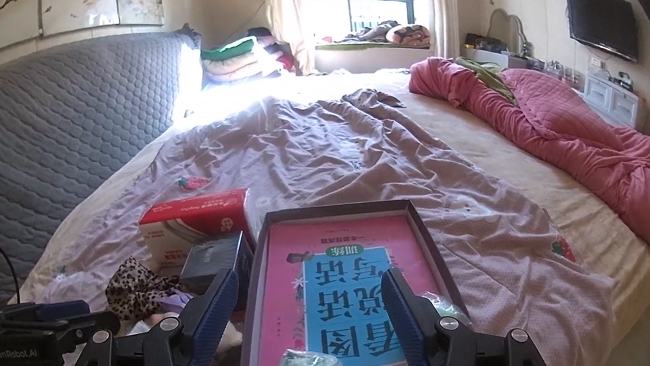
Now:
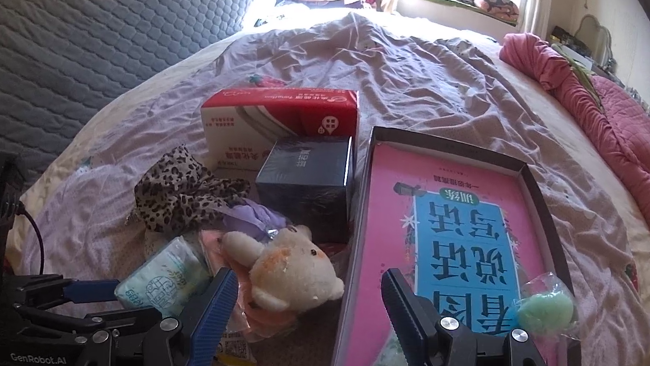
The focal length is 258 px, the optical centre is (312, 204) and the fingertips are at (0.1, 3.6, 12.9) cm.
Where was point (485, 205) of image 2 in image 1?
[370, 250]
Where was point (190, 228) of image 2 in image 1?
[147, 314]
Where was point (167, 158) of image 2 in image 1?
[122, 268]
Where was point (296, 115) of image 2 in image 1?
[203, 221]
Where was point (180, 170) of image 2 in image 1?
[133, 276]
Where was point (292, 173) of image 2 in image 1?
[202, 268]
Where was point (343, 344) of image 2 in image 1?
out of view
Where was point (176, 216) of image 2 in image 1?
[136, 308]
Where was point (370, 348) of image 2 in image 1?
out of view
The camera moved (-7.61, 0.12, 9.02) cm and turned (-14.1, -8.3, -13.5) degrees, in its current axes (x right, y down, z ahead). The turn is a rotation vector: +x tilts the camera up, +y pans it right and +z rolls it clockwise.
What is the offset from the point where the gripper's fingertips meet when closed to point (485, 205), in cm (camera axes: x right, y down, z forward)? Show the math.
Same point in image 1: (370, 250)
Lens distortion: too large to triangulate
Depth by eye ≈ 24.4 cm
Right of the camera ≈ 19.7 cm
Down from the camera ≈ 0.1 cm
From the fingertips = (right, down, depth) − fingertips = (19.7, 0.1, 24.4) − (0.1, 3.6, 12.9) = (19.6, -3.5, 11.5) cm
Would closing now pinch that exact spot? no
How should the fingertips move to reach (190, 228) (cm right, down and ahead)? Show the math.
Same point in image 1: (147, 314)
Lens distortion: too large to triangulate
Depth by eye ≈ 21.8 cm
Right of the camera ≈ -11.2 cm
Down from the camera ≈ 2.2 cm
From the fingertips = (right, down, depth) − fingertips = (-11.2, 2.2, 21.8) − (0.1, 3.6, 12.9) = (-11.3, -1.4, 8.9) cm
Would closing now pinch that exact spot? no
